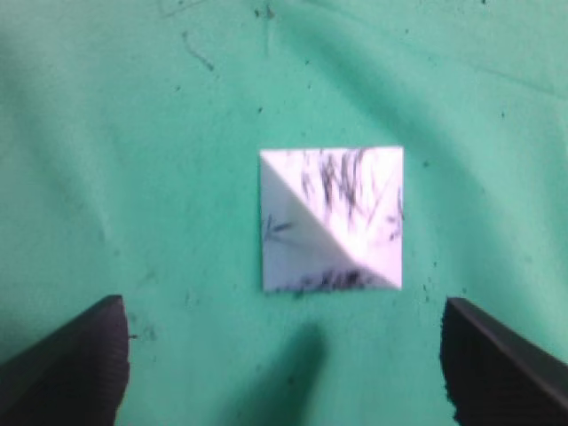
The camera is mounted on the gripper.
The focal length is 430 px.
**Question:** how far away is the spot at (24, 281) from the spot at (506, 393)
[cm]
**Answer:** 18.2 centimetres.

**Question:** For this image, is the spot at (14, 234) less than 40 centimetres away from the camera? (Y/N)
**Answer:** Y.

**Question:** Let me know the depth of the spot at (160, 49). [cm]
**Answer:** 17.8 centimetres.

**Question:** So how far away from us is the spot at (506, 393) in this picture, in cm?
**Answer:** 8.2 centimetres.

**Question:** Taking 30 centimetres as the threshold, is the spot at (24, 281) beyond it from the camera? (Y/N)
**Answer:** N.

